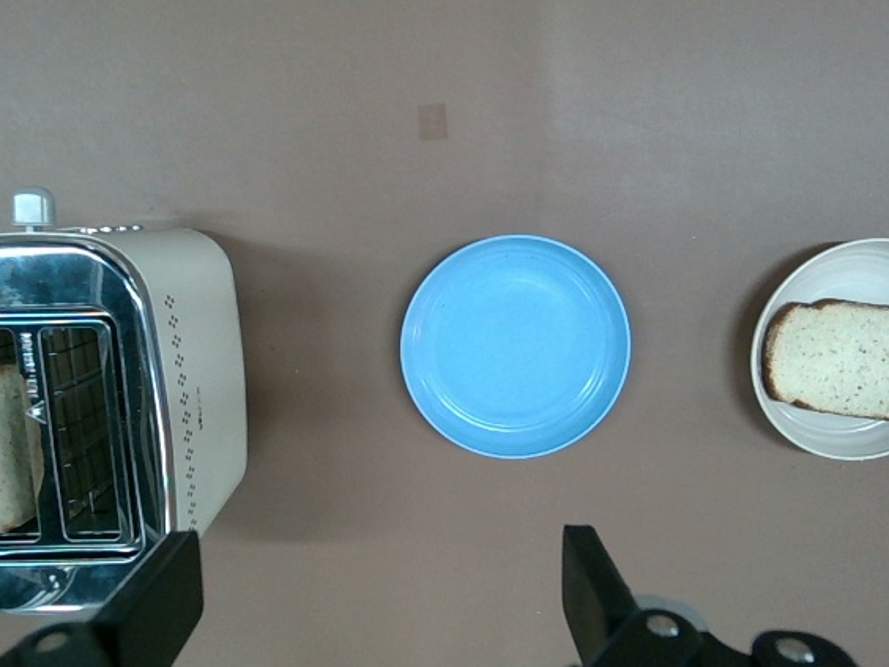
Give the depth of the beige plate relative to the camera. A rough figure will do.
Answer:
22 in.
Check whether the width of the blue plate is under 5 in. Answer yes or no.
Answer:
No.
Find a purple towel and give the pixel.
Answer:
No purple towel in view.
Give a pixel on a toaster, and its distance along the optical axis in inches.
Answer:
(153,383), 15 in
